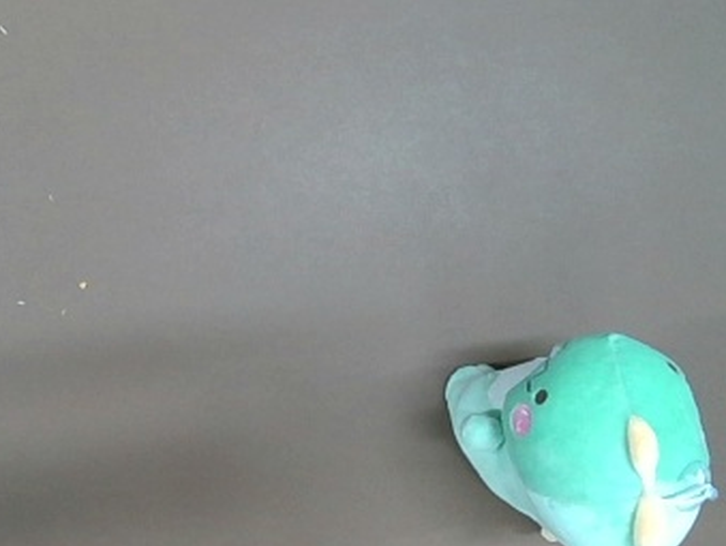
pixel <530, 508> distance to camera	0.51 m
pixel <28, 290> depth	0.55 m
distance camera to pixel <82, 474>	0.56 m
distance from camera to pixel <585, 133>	0.58 m
